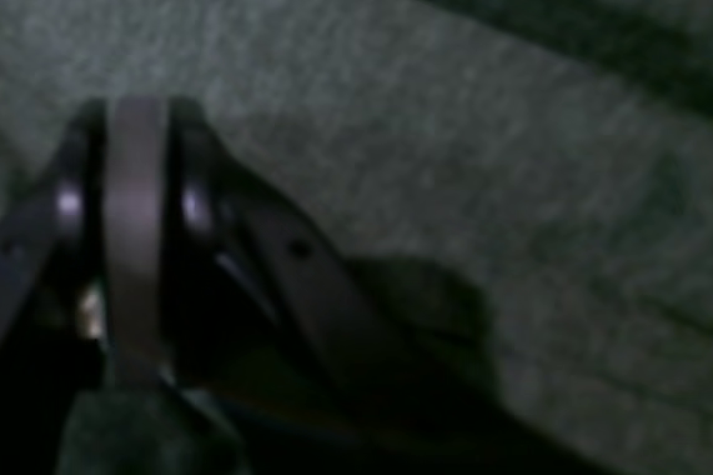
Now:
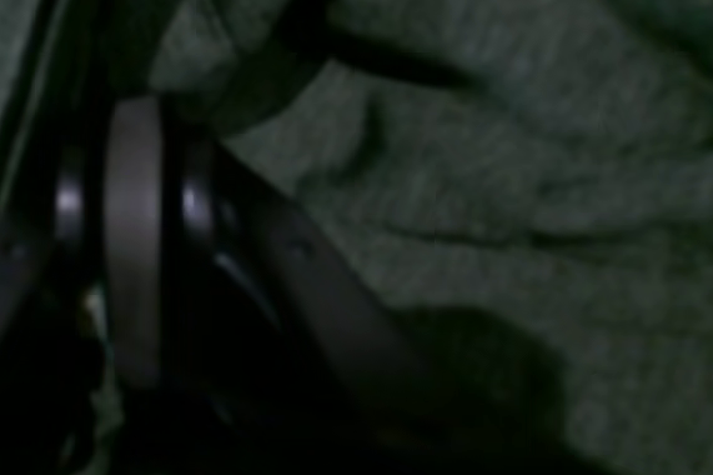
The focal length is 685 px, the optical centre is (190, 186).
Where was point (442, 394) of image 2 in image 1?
on the gripper
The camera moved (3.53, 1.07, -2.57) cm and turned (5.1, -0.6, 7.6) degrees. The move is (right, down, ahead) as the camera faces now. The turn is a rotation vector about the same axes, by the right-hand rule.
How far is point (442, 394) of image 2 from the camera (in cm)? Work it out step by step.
Match in image 1: it moves with the camera, so can't triangulate
Estimated depth: about 6.4 cm
